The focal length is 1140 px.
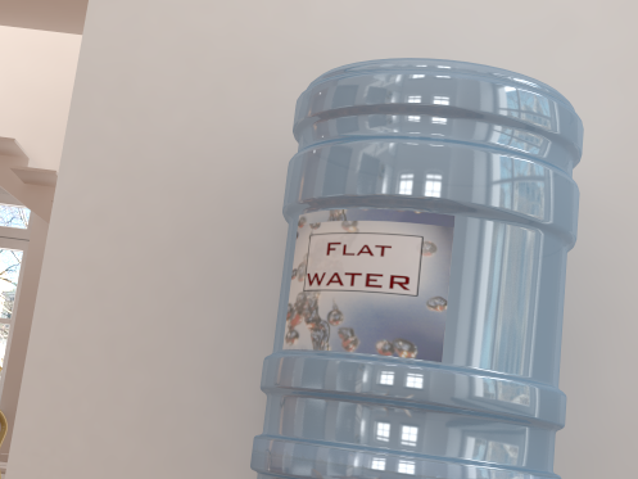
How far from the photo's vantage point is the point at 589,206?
1.76m

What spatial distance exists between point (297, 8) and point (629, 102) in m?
0.54

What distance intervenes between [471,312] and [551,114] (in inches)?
10.4

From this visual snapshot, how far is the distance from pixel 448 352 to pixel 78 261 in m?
0.67

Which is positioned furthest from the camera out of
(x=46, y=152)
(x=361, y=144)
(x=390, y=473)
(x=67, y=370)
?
(x=46, y=152)

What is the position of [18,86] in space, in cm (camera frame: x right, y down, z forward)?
(-225, -114, 836)

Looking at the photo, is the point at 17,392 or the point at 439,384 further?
the point at 17,392

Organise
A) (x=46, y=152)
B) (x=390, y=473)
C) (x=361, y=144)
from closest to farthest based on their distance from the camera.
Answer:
(x=390, y=473), (x=361, y=144), (x=46, y=152)

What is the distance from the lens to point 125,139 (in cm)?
175

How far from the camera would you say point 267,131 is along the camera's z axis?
5.79ft

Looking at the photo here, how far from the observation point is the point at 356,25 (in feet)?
5.91

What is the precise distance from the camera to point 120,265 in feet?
5.64

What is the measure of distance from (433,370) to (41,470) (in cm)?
69

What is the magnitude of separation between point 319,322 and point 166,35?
662 millimetres

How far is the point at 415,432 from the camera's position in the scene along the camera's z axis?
127cm

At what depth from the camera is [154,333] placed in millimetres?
1705

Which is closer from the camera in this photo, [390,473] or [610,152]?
[390,473]

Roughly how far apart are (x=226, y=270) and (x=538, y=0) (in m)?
0.66

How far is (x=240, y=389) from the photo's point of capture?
1695mm

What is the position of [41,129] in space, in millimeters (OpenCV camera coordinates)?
(-2054, -815, 8305)

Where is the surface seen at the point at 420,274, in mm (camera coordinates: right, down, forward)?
(114, 38, 1298)

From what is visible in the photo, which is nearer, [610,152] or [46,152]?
[610,152]

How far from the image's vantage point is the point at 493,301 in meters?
1.31
